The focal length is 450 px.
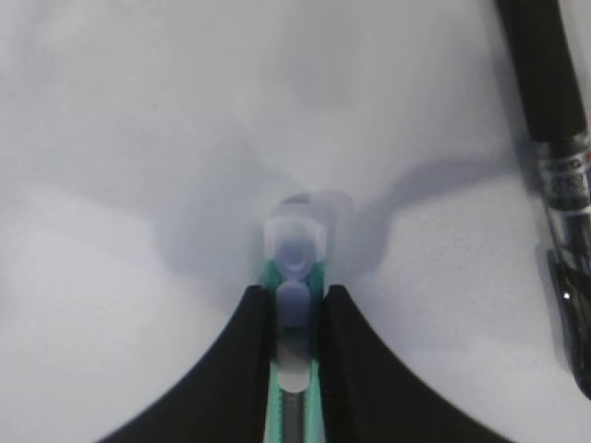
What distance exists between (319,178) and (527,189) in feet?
0.173

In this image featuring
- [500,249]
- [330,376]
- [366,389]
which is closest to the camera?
[366,389]

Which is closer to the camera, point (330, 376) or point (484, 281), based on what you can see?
point (330, 376)

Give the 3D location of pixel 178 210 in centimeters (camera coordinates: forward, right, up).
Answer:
(11.8, -3.1, -0.2)

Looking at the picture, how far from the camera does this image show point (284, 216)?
0.115 meters

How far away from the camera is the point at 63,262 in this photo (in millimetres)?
124

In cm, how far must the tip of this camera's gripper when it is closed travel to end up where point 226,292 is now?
1.9

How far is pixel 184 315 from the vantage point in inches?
5.09

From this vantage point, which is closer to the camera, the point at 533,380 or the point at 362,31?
the point at 362,31

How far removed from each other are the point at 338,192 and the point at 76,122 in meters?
0.066

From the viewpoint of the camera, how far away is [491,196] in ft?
0.381

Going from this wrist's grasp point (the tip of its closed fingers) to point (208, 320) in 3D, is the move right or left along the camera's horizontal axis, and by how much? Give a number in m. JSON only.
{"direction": "left", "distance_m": 0.024}

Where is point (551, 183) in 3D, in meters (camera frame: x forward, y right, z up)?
(0.108, 0.060, 0.005)

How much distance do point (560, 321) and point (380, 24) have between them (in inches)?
3.79

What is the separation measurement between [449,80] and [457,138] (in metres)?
0.014

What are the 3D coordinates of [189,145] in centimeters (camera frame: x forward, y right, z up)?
(11.2, -2.6, 1.5)

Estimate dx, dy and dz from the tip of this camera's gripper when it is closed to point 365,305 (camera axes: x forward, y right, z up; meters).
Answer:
(0.007, 0.020, -0.003)

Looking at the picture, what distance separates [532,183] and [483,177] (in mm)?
12

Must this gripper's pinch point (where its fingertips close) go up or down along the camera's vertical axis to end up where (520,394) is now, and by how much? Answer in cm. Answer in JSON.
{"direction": "down", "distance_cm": 3.3}

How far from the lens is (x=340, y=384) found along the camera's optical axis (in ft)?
0.264

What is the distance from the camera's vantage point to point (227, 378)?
2.99 inches

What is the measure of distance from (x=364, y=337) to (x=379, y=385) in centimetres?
1.6

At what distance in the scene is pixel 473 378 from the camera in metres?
0.137

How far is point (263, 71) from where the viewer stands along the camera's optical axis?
105mm

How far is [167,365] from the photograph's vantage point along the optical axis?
0.136m

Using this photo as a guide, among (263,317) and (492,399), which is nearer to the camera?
(263,317)

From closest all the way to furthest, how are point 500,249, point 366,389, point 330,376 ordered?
point 366,389 < point 330,376 < point 500,249
